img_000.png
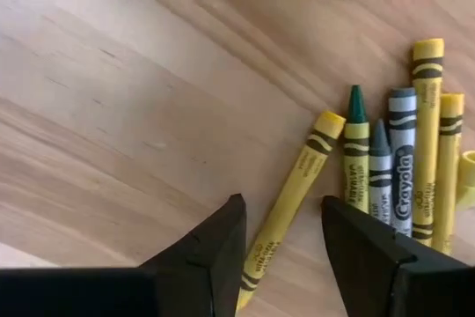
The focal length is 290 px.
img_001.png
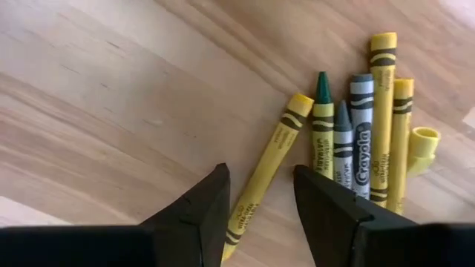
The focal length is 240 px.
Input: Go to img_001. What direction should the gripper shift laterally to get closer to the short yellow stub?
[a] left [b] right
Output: [b] right
